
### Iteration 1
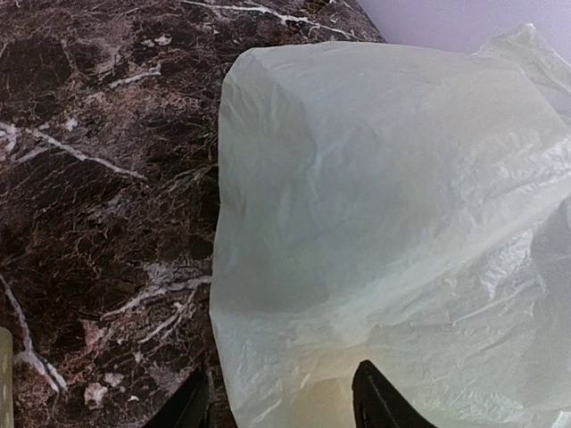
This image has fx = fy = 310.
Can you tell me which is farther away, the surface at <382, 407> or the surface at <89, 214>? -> The surface at <89, 214>.
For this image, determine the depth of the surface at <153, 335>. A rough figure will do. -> 16 cm.
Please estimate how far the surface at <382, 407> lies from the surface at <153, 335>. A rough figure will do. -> 13 cm.

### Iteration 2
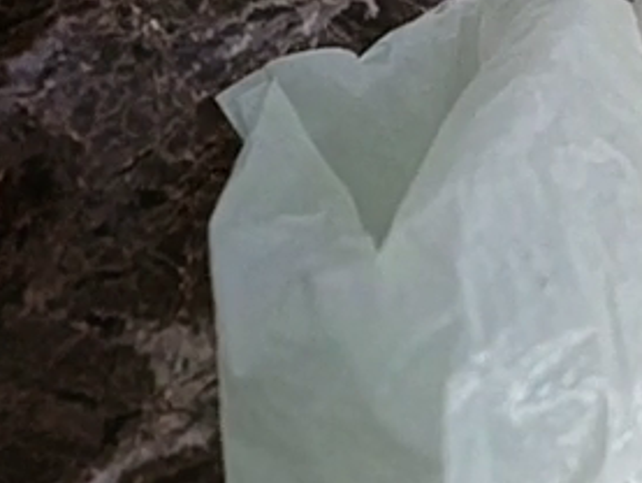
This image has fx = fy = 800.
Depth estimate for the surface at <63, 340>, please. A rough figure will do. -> 10 cm.
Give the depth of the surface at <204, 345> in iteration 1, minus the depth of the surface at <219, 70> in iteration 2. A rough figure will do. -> 4 cm.
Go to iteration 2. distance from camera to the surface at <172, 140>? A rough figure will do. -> 12 cm.
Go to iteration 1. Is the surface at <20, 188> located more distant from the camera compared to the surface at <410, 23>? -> Nope.
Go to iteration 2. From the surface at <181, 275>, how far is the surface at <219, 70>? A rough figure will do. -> 4 cm.
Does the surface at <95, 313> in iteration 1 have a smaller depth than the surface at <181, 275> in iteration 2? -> Nope.
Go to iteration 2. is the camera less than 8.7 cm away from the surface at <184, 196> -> Nope.
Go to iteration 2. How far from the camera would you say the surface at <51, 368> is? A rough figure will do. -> 10 cm.
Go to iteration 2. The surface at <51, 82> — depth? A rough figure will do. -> 11 cm.
